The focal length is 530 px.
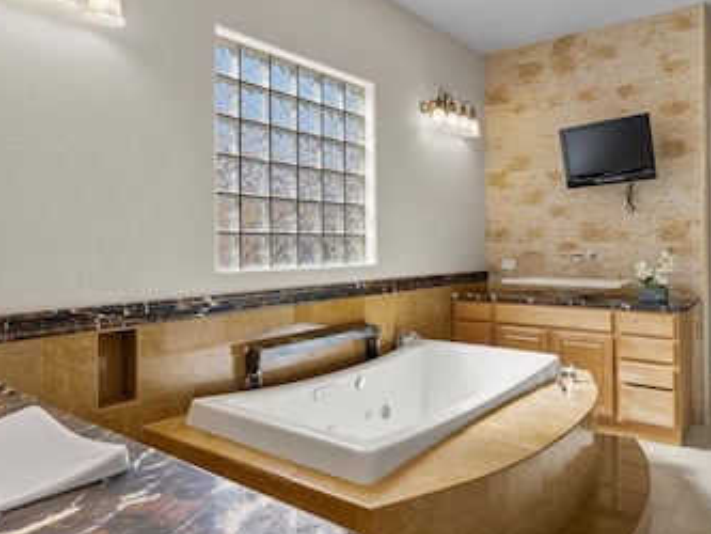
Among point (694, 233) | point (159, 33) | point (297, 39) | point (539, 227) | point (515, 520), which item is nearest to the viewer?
point (515, 520)

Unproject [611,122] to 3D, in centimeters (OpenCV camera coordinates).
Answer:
(183, -103, 352)

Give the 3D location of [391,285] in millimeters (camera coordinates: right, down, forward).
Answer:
(262, 105, 3494)

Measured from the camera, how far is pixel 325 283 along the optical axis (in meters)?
3.07

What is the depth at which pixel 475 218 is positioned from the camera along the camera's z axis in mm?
4347

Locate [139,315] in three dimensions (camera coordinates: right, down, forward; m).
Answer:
(-0.84, 0.18, 2.26)

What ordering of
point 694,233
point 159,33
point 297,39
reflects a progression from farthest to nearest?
point 694,233 > point 297,39 > point 159,33

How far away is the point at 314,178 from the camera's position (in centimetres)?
310

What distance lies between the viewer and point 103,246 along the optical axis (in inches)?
85.6

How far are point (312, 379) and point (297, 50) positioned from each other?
1744mm

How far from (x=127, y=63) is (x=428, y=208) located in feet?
7.26

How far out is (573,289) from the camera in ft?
13.1

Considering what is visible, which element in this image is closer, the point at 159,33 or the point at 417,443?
the point at 417,443

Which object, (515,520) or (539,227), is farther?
(539,227)

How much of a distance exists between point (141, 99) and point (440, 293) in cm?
245

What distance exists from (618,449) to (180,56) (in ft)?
9.33

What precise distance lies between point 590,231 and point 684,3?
5.59 feet

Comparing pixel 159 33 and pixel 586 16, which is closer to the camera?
pixel 159 33

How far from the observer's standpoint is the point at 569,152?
12.5 ft

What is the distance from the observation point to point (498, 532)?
182 centimetres

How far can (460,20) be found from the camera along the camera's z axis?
12.3 feet

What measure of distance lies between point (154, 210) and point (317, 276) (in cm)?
99

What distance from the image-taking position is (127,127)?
2.22 meters
